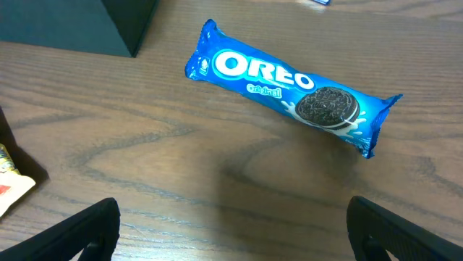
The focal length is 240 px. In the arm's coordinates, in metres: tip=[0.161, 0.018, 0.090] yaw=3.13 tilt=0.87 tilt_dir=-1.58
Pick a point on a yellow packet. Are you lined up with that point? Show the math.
Yellow packet: at (17, 183)
Spot straight below the gripper: (230, 228)
Error right in the picture ~ -0.171 m
Error up in the picture ~ 0.030 m
Picture right, in the arm's axes = (cos(yaw), sin(yaw)) = (cos(3.13), sin(3.13)) = (-1.000, 0.012)
Picture up, in the arm's axes = (-sin(yaw), cos(yaw)) = (-0.012, -1.000)
Move = error right * picture right + error up * picture up = -0.171 * (-1.000, 0.012) + 0.030 * (-0.012, -1.000) = (0.171, -0.032) m
Goal = tip + move = (0.161, 0.018) + (0.171, -0.032) = (0.332, -0.014) m
Distance to move = sqrt(0.171**2 + (-0.032)**2) = 0.174 m
Lined up (within 0.02 m)? 0.174 >= 0.02, so no
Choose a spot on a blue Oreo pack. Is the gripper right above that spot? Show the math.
Blue Oreo pack: at (227, 64)
Spot straight below the gripper: (230, 228)
Error right in the picture ~ -0.003 m
Error up in the picture ~ 0.130 m
Picture right, in the arm's axes = (cos(yaw), sin(yaw)) = (cos(3.13), sin(3.13)) = (-1.000, 0.012)
Picture up, in the arm's axes = (-sin(yaw), cos(yaw)) = (-0.012, -1.000)
Move = error right * picture right + error up * picture up = -0.003 * (-1.000, 0.012) + 0.130 * (-0.012, -1.000) = (0.001, -0.130) m
Goal = tip + move = (0.161, 0.018) + (0.001, -0.130) = (0.162, -0.112) m
Distance to move = sqrt(0.001**2 + (-0.130)**2) = 0.130 m
Lined up (within 0.02 m)? 0.130 >= 0.02, so no
